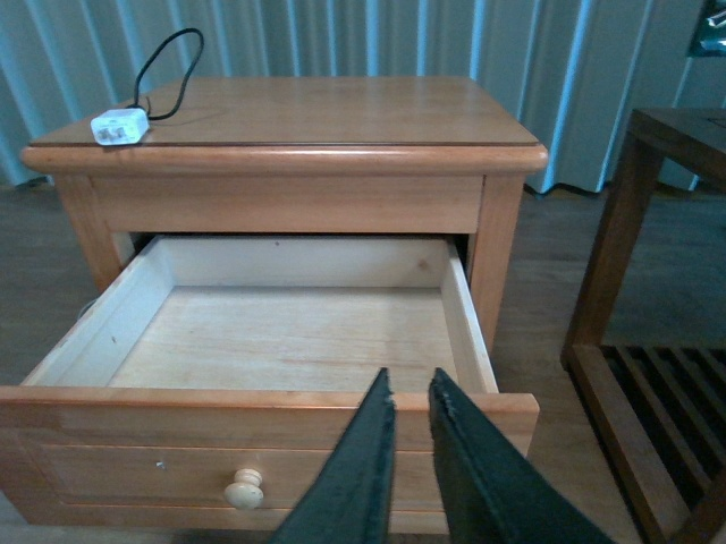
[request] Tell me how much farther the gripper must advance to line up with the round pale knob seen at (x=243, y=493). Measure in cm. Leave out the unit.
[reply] 10.4
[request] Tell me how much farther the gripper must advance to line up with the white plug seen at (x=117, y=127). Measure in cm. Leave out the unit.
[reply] 32.7
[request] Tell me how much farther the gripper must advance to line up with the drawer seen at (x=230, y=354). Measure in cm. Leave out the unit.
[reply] 28.0
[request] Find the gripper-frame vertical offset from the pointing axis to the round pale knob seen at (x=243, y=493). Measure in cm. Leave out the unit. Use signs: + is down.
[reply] 19.5
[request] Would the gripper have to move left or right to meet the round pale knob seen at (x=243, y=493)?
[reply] left
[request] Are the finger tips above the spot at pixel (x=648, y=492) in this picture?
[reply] yes
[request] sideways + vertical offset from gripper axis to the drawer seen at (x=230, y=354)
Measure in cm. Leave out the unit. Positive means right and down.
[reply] (-14.4, 22.6)
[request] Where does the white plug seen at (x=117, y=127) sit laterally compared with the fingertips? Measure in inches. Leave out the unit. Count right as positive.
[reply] -8.8
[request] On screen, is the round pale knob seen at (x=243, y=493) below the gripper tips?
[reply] yes
